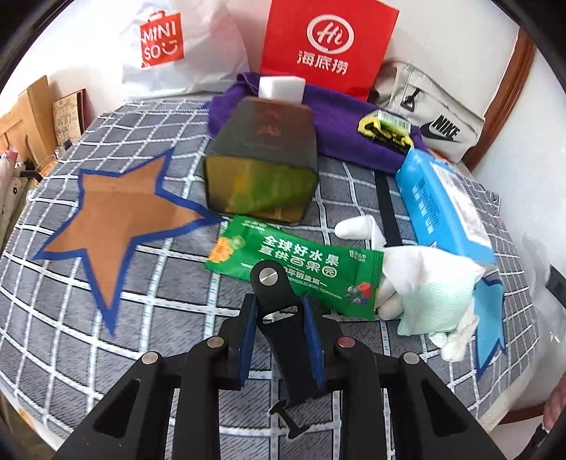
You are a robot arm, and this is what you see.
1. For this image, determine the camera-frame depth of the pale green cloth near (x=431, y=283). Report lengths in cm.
13.6 cm
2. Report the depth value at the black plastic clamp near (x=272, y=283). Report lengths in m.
0.121 m
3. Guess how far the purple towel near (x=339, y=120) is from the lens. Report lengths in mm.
319 mm
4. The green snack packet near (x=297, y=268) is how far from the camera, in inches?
5.9 in
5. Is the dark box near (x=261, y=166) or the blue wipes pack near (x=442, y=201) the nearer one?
The dark box
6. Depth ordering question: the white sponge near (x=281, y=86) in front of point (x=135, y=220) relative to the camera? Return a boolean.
False
